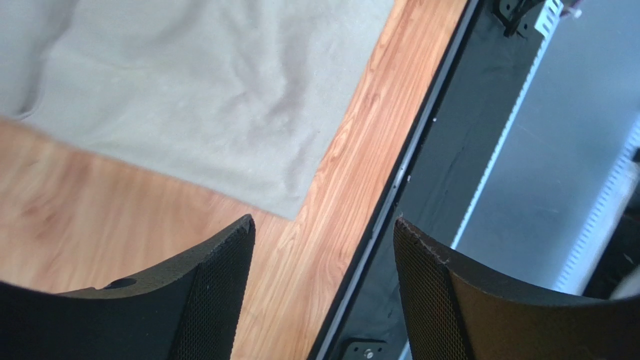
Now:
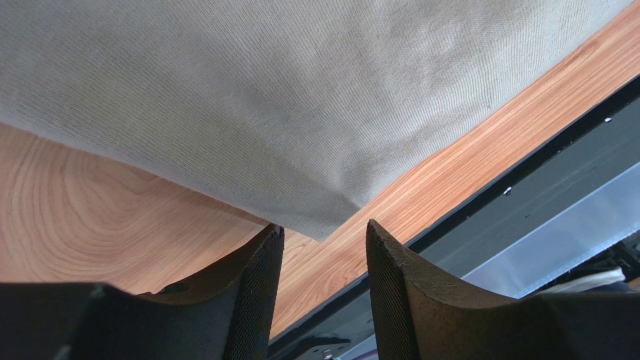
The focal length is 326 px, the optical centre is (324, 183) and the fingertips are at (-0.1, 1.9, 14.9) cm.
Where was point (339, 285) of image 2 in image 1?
[338, 275]
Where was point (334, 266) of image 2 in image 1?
[323, 256]
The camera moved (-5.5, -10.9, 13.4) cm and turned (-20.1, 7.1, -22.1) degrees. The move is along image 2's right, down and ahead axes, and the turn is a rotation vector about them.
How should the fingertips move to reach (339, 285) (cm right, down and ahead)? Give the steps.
In image 1: (338, 275)
Lens distortion: small
With the camera's turn undone = (338, 275) rotated by (20.1, -7.1, 22.1) degrees = (285, 152)
Disparity in y = 152 - 285 = -133 px
Pixels from centre = 152 - 183 = -31 px
Depth = (focal length * move down - pixels from centre * move ahead) / disparity = (326 * (-10.9) - (-31) * 13.4) / (-133) = (-3553.4 - (-415.4)) / (-133) = -3138 / (-133) = 23.6 cm
Right of the camera = (x - centre x) * depth / focal length = (339 - 324) * 23.6 / 326 = 1.1 cm
Down from the camera = (y - centre y) * depth / focal length = (285 - 183) * 23.6 / 326 = 7.4 cm
From the fingertips = (right, down, depth) - fingertips = (1.1, 7.4, 23.6) - (-0.1, 1.9, 14.9) = (1.2, 5.5, 8.7) cm
Between the fingers? no
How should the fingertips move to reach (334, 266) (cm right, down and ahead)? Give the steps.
In image 1: (323, 256)
Lens distortion: small
With the camera's turn undone = (323, 256) rotated by (20.1, -7.1, 22.1) degrees = (278, 129)
Disparity in y = 129 - 266 = -137 px
Pixels from centre = 129 - 183 = -54 px
Depth = (focal length * move down - pixels from centre * move ahead) / disparity = (326 * (-10.9) - (-54) * 13.4) / (-137) = (-3553.4 - (-723.6)) / (-137) = -2829.8 / (-137) = 20.7 cm
Right of the camera = (x - centre x) * depth / focal length = (334 - 324) * 20.7 / 326 = 0.6 cm
Down from the camera = (y - centre y) * depth / focal length = (266 - 183) * 20.7 / 326 = 5.3 cm
From the fingertips = (right, down, depth) - fingertips = (0.6, 5.3, 20.7) - (-0.1, 1.9, 14.9) = (0.7, 3.4, 5.8) cm
Between the fingers? no
